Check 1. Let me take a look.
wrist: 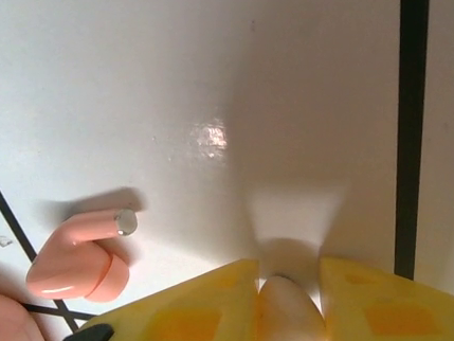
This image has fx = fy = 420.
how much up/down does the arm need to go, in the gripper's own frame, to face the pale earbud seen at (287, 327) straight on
0.003 metres down.
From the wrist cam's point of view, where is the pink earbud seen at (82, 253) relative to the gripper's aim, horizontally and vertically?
0.049 metres to the left, 0.002 metres up.
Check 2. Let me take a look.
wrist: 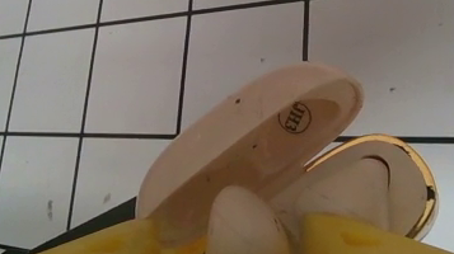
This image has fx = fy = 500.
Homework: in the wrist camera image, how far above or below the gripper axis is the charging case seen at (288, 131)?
0.013 metres up.
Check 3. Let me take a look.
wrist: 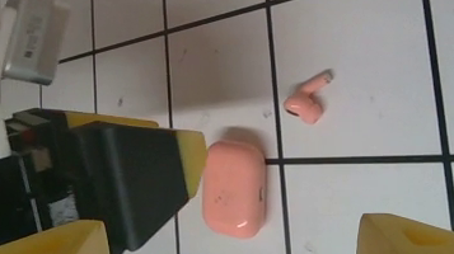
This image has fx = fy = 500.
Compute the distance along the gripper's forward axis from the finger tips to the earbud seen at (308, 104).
0.180 metres.
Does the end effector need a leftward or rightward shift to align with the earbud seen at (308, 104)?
Right.
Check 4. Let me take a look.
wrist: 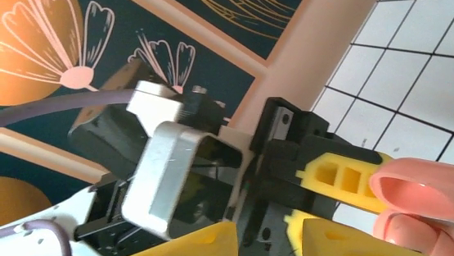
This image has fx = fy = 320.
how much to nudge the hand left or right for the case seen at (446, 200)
0.056 metres to the right.
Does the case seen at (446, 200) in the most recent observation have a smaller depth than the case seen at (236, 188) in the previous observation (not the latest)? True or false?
True.
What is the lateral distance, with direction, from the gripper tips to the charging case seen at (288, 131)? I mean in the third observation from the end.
0.012 metres to the right.
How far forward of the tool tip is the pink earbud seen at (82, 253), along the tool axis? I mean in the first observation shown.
0.005 metres.
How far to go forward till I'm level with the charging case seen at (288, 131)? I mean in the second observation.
0.018 metres.
